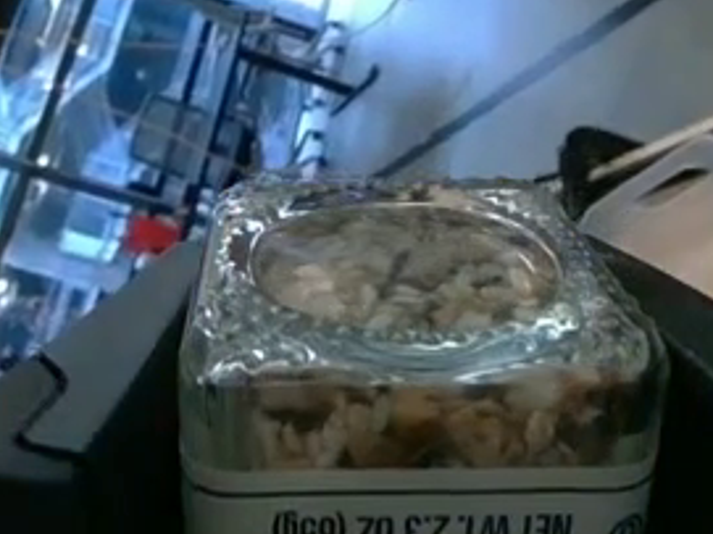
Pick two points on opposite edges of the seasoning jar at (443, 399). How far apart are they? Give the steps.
Real size ≈ 3.9 cm
Edges: (182, 399), (659, 399)
Size in pixels = 659 - 182 = 477 px
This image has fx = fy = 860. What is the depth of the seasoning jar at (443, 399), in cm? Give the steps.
Depth = focal length · real size / size in pixels = 860 · 3.9 / 477 = 7.0 cm
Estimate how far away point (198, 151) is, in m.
4.731
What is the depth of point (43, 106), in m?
4.579
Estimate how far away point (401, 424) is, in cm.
7.0
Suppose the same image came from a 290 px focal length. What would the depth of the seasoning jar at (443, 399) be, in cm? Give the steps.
Depth = focal length · real size / size in pixels = 290 · 3.9 / 477 = 2.4 cm
